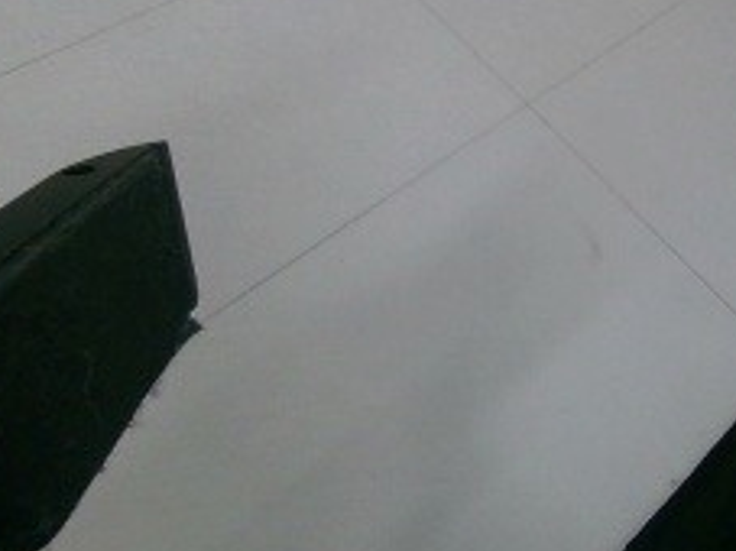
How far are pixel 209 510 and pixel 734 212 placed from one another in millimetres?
168

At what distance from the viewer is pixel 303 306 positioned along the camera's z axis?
0.606ft

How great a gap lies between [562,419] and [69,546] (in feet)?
0.371

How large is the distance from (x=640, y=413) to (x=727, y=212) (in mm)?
74

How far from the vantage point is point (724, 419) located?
17.7cm

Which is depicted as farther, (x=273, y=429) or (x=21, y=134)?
(x=21, y=134)

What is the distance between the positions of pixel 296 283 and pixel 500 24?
0.371 ft

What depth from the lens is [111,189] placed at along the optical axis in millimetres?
80

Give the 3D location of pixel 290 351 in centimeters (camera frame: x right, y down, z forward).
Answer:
(-1.8, 1.9, 18.0)

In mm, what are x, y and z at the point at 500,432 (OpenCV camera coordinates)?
(33, 39, 174)

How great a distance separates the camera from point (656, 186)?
0.205m

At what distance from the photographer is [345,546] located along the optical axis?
0.163 metres

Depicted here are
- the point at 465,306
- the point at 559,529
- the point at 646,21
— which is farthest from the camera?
the point at 646,21

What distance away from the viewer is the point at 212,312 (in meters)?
0.183

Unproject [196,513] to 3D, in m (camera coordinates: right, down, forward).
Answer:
(-0.036, 0.052, 0.165)

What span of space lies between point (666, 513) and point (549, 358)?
0.157 feet

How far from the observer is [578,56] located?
0.224 m

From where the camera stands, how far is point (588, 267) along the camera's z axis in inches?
7.61

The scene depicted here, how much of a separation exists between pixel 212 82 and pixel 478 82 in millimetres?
79

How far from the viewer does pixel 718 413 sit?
0.178 metres

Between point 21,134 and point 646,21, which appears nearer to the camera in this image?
point 21,134

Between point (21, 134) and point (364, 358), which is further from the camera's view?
point (21, 134)

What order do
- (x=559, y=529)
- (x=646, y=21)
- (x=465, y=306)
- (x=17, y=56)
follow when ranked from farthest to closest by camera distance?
(x=646, y=21), (x=17, y=56), (x=465, y=306), (x=559, y=529)
